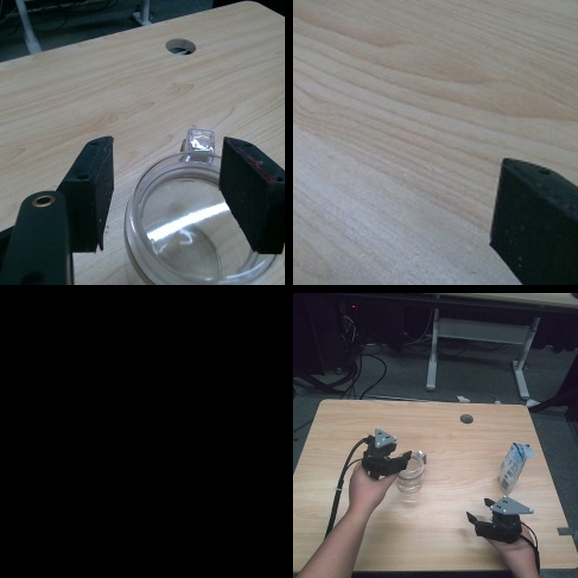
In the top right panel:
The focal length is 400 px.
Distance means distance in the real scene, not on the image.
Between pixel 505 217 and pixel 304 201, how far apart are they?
0.08 m

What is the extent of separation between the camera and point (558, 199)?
0.09 metres

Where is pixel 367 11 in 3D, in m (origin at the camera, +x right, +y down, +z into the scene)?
(-0.041, -0.078, 0.240)

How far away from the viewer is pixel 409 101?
0.19 meters

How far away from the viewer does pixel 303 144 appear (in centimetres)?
16.5

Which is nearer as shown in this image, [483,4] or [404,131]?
[404,131]

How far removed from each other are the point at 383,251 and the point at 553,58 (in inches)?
5.79

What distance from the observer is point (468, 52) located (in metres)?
0.23

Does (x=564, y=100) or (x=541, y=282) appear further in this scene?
(x=564, y=100)

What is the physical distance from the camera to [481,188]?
16.7 cm

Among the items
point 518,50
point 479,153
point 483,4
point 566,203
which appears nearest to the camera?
point 566,203

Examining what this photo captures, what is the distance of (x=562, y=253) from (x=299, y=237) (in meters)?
0.09

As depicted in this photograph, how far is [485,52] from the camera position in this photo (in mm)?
228

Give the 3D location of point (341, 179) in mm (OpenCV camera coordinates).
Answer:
(-37, 15, 157)

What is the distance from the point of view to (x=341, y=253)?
0.14 metres

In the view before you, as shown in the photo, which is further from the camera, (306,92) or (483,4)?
(483,4)

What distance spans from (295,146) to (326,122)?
0.77 inches

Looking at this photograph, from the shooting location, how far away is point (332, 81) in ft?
0.64

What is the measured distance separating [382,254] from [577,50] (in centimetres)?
16.3

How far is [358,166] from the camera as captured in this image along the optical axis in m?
0.16

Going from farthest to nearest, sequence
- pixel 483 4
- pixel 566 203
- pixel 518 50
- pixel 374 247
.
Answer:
1. pixel 483 4
2. pixel 518 50
3. pixel 374 247
4. pixel 566 203

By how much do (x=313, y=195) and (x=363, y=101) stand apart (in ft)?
0.19

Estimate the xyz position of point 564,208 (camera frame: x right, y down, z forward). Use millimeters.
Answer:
(23, 13, 82)
